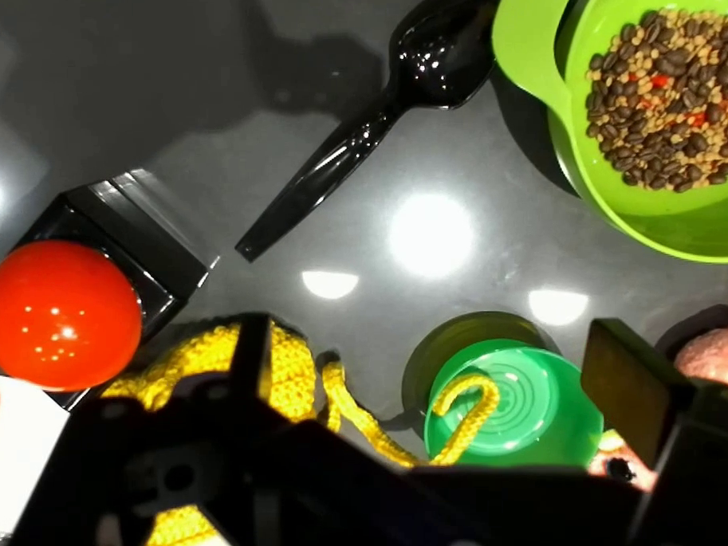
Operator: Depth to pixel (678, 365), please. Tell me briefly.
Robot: Approximately 42.6 centimetres.
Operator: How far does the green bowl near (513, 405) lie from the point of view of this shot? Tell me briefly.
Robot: About 44.0 centimetres.
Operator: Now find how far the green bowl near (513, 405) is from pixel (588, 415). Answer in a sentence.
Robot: It comes to 5.0 centimetres.
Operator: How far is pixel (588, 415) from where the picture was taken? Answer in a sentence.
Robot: I'd say 41.5 centimetres.
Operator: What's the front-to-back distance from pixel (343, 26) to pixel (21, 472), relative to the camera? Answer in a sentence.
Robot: Pixel (21, 472) is farther by 6.8 centimetres.
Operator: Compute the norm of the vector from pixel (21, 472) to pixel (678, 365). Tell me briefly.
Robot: Straight line: 49.6 centimetres.
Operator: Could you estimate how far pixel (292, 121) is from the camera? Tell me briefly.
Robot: Approximately 38.6 centimetres.
